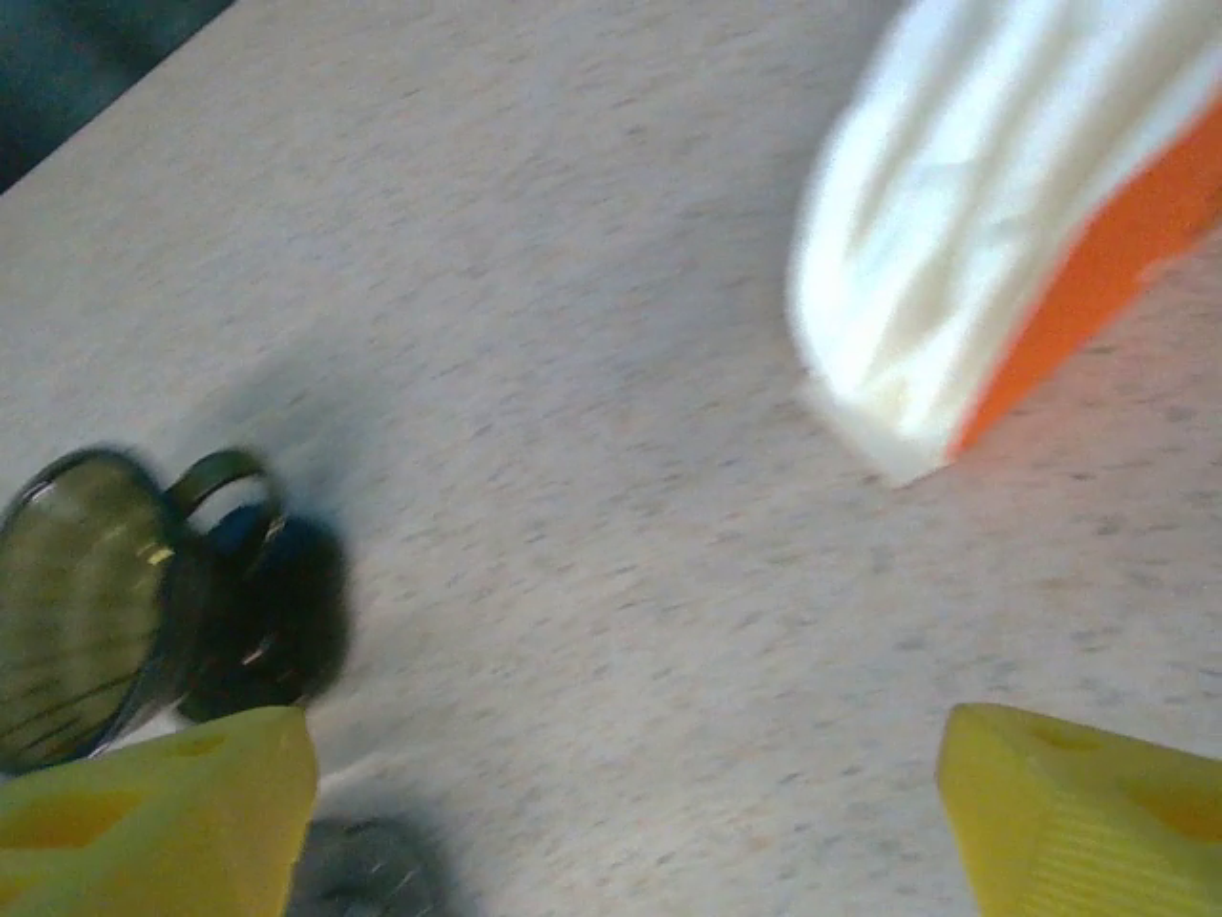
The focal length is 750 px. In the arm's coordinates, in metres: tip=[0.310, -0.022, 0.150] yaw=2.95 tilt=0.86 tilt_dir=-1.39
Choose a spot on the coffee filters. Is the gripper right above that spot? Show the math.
Coffee filters: pixel (974, 213)
Spot straight below the gripper: (813, 726)
Offset right in the picture ≈ 0.056 m
Offset up in the picture ≈ 0.106 m
Picture right, in the arm's axes = (cos(yaw), sin(yaw)) = (cos(2.95), sin(2.95)) = (-0.982, 0.190)
Picture up, in the arm's axes = (-sin(yaw), cos(yaw)) = (-0.190, -0.982)
Move = offset right × picture right + offset up × picture up = 0.056 × (-0.982, 0.190) + 0.106 × (-0.190, -0.982) = (-0.075, -0.093) m
Goal = tip + move = (0.310, -0.022) + (-0.075, -0.093) = (0.235, -0.115) m
Distance to move = √((-0.075)² + (-0.093)²) = 0.119 m
Lined up (within 0.02 m)? 0.119 ≥ 0.02, so no
